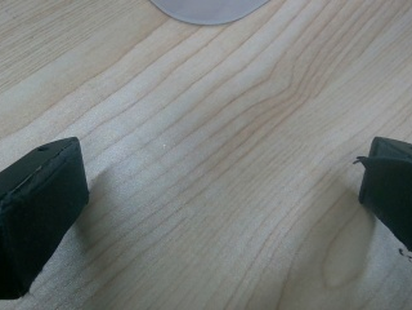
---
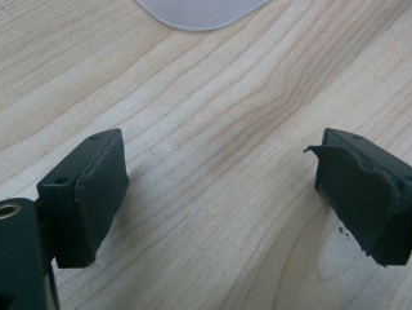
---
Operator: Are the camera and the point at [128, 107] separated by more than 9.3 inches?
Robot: nope
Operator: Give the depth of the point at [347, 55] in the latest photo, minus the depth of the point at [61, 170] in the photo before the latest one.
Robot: 2.5 inches
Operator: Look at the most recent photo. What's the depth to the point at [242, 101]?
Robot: about 4.9 inches
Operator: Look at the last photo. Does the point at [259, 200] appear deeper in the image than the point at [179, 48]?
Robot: nope
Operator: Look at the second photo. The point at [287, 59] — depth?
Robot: about 5.3 inches
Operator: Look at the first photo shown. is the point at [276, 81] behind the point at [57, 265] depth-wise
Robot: yep
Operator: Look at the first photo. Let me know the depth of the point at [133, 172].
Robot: about 4.1 inches
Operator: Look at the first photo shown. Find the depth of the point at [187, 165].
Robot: about 4.1 inches
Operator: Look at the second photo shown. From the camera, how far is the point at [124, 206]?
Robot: about 4.1 inches
